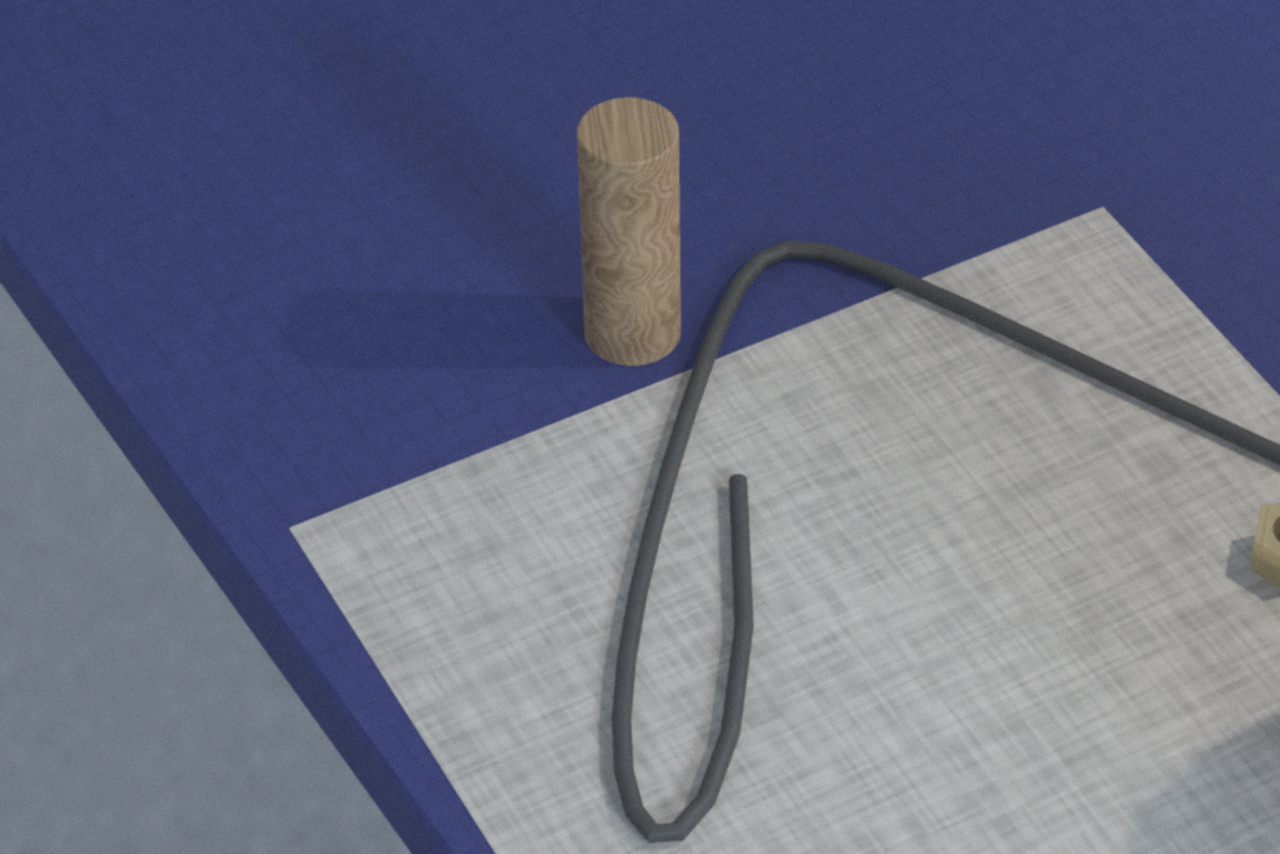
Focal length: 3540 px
In this image, the depth of the cylinder at <630, 230> is roughly 1.12 m.
The straight-line distance between the cylinder at <630, 230> and the point at <605, 8> is 0.20 m.
The distance from the camera to the point at <340, 759> is 2.11 m.
Of the two, the point at <448, 554> and the point at <605, 8>, the one nearest the camera is the point at <448, 554>.
The z-distance from the camera to the point at <657, 499> is 1.12 m.
The point at <629, 287> has a depth from the camera of 1.14 m.
